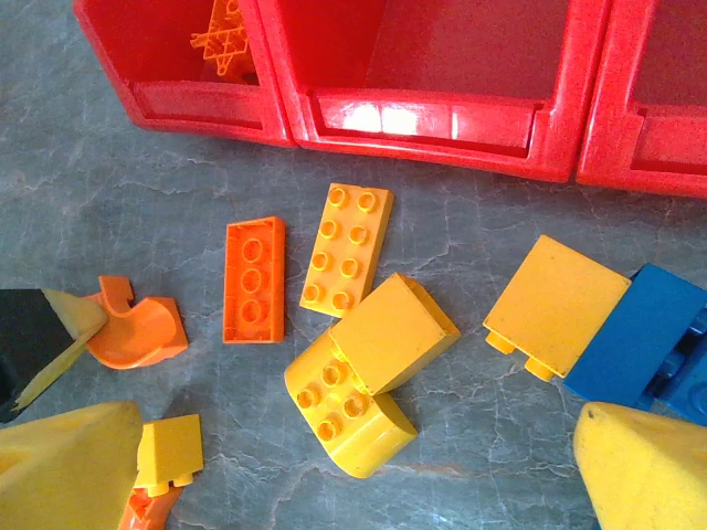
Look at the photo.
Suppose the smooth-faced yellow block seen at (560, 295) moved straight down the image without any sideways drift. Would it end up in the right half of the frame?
yes
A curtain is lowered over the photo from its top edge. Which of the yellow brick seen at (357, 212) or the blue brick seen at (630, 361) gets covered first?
the yellow brick
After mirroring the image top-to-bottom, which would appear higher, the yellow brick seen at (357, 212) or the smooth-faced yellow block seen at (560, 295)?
the smooth-faced yellow block
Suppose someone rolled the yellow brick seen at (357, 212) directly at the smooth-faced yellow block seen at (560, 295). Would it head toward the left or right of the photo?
right
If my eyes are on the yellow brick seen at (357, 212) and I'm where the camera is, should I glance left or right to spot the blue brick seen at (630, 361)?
right
